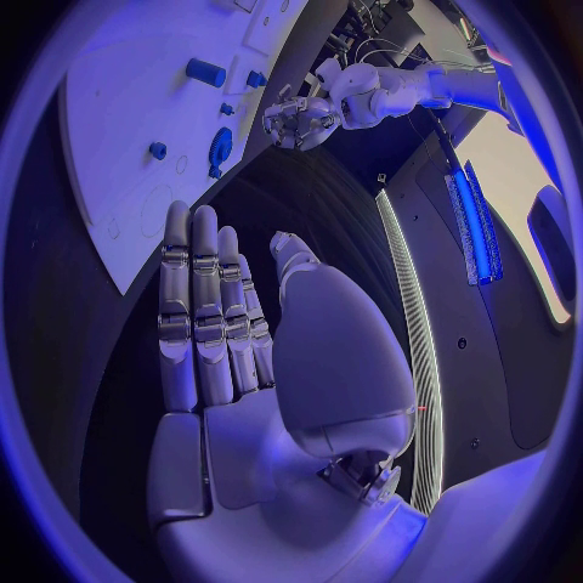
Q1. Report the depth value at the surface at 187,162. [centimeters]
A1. approx. 18.4 cm

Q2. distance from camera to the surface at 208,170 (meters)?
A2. approx. 0.259 m

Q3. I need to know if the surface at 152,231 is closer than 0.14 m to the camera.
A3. no

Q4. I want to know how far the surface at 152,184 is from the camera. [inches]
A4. approx. 5.4 in

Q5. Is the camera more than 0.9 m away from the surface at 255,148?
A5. no

